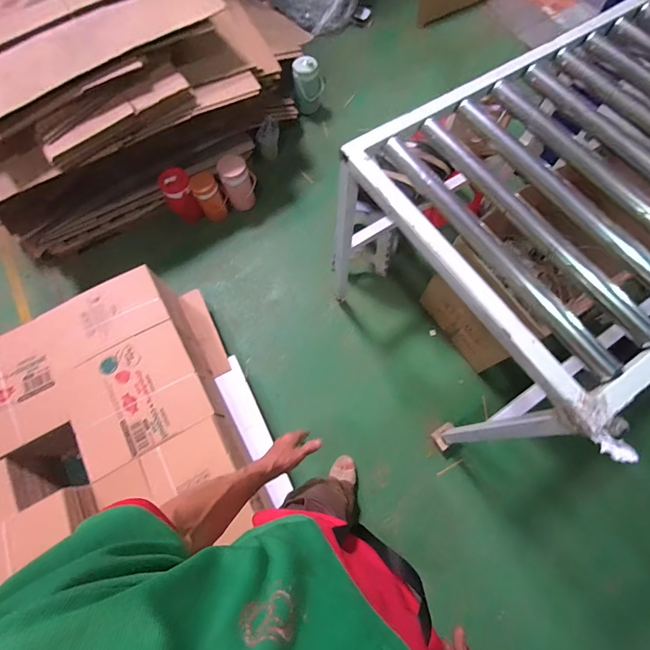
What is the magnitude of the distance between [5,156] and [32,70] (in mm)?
325

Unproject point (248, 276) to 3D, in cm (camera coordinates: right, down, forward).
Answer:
(-37.1, -23.4, 168.6)

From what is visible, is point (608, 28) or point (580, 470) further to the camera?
point (580, 470)

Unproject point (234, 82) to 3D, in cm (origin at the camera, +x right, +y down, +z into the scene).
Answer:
(-37.5, -101.0, 145.0)

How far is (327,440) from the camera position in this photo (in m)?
1.456

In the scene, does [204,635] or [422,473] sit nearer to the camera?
[204,635]

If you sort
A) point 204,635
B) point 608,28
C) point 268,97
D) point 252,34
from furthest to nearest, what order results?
point 268,97
point 252,34
point 608,28
point 204,635

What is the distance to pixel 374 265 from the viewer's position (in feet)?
5.309

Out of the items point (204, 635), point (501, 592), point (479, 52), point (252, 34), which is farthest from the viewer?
point (479, 52)

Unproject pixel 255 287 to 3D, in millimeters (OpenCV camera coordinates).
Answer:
(-330, -179, 1660)

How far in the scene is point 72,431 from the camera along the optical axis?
113.2cm

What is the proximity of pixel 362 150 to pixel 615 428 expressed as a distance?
76.0cm

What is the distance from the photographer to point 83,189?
1472 millimetres

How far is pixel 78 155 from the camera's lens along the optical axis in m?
1.317

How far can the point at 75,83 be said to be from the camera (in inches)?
46.26

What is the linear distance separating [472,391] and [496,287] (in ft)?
2.536

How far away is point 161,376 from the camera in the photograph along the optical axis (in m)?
1.161

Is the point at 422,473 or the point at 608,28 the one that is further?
the point at 422,473

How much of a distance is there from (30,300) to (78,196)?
0.601m

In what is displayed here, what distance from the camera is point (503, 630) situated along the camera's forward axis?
3.996 ft

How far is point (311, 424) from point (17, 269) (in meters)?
1.536

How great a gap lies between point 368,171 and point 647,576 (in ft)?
6.447

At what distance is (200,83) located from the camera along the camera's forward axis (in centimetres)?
139.5
